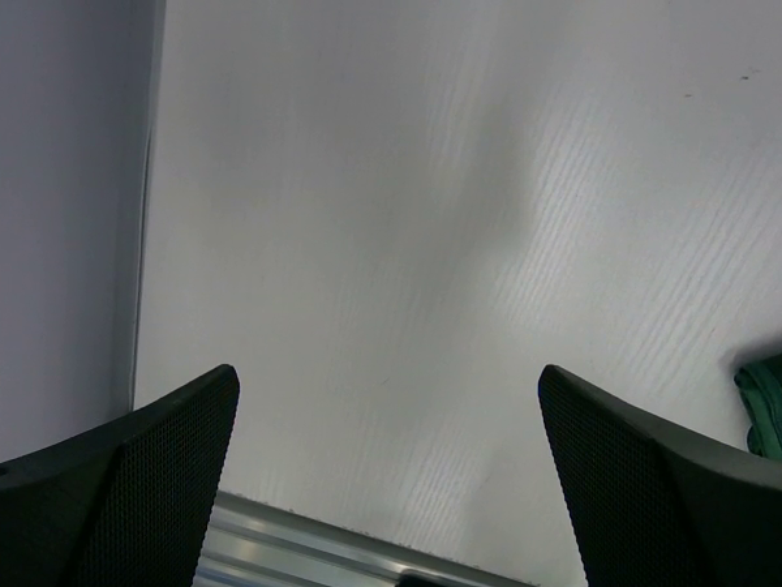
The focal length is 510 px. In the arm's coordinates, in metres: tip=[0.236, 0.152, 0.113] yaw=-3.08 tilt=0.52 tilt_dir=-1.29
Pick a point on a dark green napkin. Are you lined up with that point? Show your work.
Dark green napkin: at (776, 385)
Spot straight below the gripper: (416, 275)
Offset right in the picture ≈ 0.166 m
Offset up in the picture ≈ -0.041 m
Picture right, in the arm's axes = (cos(yaw), sin(yaw)) = (cos(-3.08), sin(-3.08)) = (-0.998, -0.062)
Picture up, in the arm's axes = (-sin(yaw), cos(yaw)) = (0.062, -0.998)
Move = offset right * picture right + offset up * picture up = 0.166 * (-0.998, -0.062) + (-0.041) * (0.062, -0.998) = (-0.168, 0.031) m
Goal = tip + move = (0.236, 0.152) + (-0.168, 0.031) = (0.068, 0.183) m
Length of the move = sqrt((-0.168)^2 + 0.031^2) = 0.171 m
Lined up (within 0.02 m)? 0.171 >= 0.02, so no
